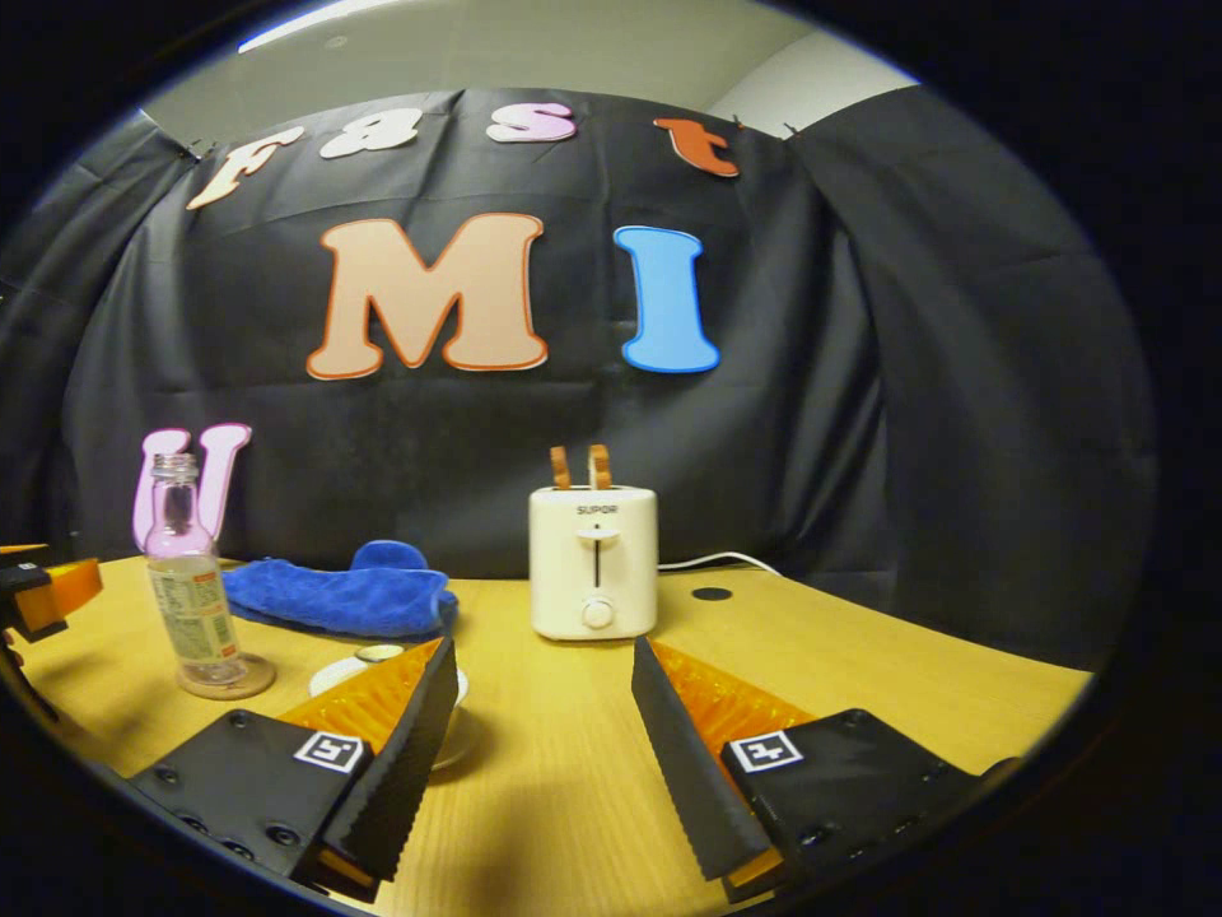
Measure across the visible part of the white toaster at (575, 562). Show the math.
Real span ≈ 12.3 cm
Opposite edges: (529, 564), (655, 561)
Apparent span = √((655 − 529)² + (564 − 561)²) = 126 px
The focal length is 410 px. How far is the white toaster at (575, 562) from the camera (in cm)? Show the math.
Depth = focal length × real span ÷ apparent span = 410 × 12.3 ÷ 126 = 40.0 cm
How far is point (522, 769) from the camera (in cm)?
17.4
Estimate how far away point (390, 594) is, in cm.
39.5
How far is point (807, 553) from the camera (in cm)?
61.3
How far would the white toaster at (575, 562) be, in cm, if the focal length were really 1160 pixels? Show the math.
Depth = focal length × real span ÷ apparent span = 1160 × 12.3 ÷ 126 = 113.2 cm
